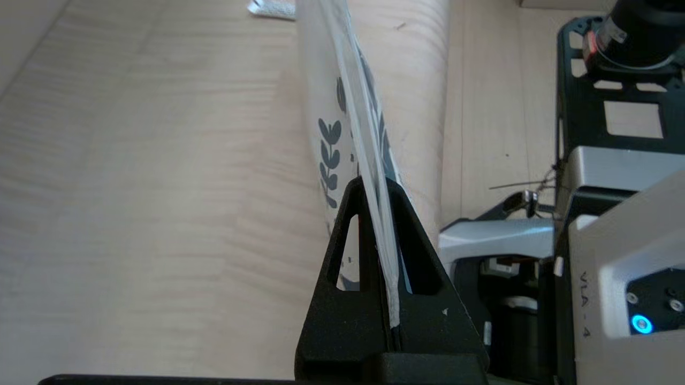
Need the closer of the point at (102, 187) and the point at (256, 26) to the camera. Answer: The point at (102, 187).
From the camera's point of view, which is nearer: the point at (609, 26) or the point at (166, 215)? Answer: The point at (166, 215).
How much more remote from the camera is the point at (453, 133) than the point at (297, 287)? Write numbers in words. Answer: Ninety centimetres.
Less than 10 centimetres from the camera: is that where the point at (268, 216) is? Answer: No.
